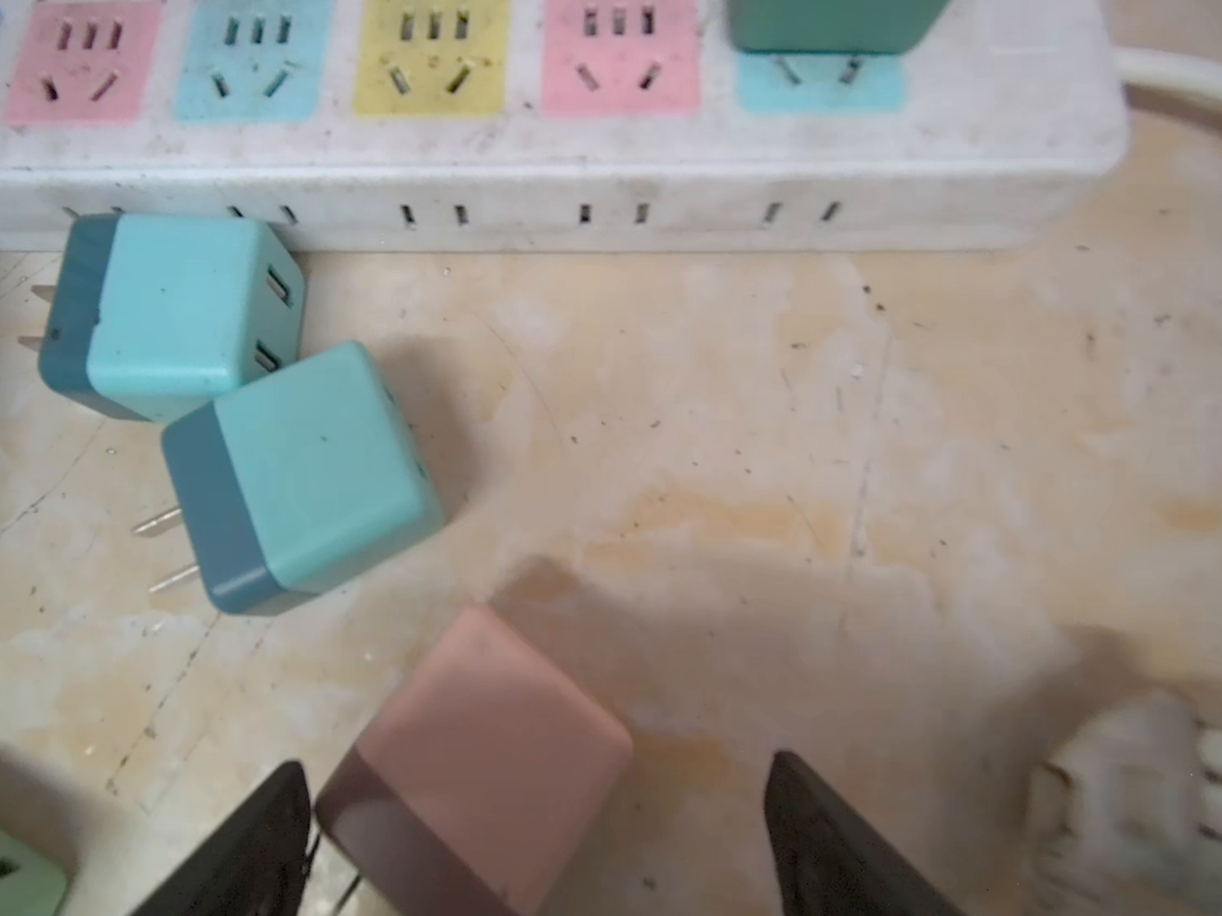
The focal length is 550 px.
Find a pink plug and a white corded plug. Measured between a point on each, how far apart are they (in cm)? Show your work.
Pink plug: at (477, 785), depth ≈ 9.5 cm
White corded plug: at (1141, 793), depth ≈ 9.3 cm
Difference across the image ≈ 11.3 cm
Depth difference = 9.5 - 9.3 = 0.2 cm
Total distance = √(difference across the image² + depth difference²) = √(11.3² + 0.2²) = 11.3 cm
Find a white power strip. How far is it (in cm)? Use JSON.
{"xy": [458, 170], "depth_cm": 11.8}
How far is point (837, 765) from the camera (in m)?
0.12
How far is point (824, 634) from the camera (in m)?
0.12
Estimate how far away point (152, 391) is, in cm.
11.7
